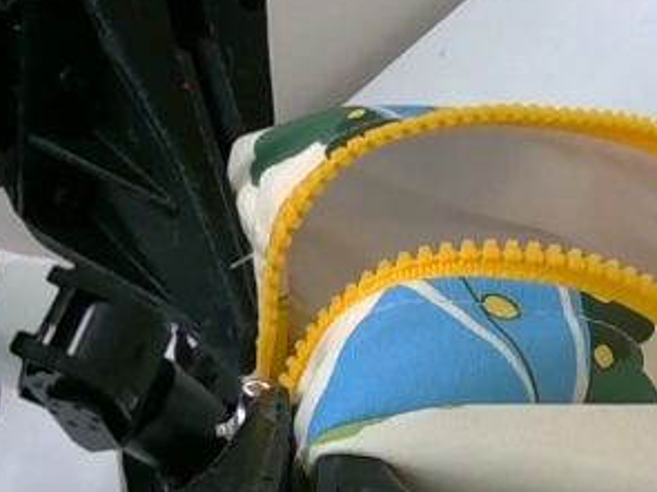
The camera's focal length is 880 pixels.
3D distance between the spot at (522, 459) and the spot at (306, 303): 6 cm.
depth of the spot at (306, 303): 15 cm.
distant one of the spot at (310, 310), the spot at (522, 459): The spot at (310, 310).
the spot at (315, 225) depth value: 15 cm.
